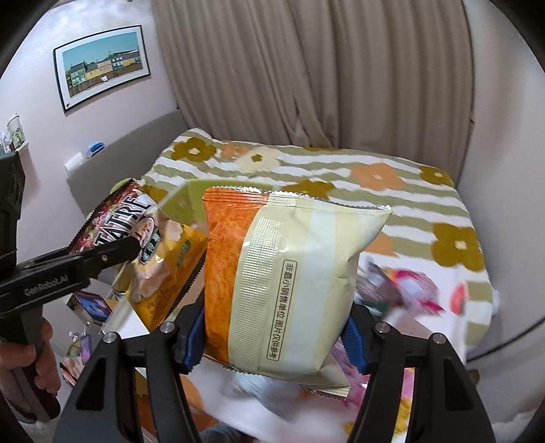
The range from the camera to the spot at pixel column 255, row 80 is 122.5cm.
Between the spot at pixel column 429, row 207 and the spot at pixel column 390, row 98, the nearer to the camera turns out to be the spot at pixel column 429, row 207.
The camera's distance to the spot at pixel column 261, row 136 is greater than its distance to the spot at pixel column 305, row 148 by 25.1cm.
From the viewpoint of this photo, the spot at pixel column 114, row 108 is 98.8cm away.
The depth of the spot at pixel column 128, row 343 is 6.5cm.
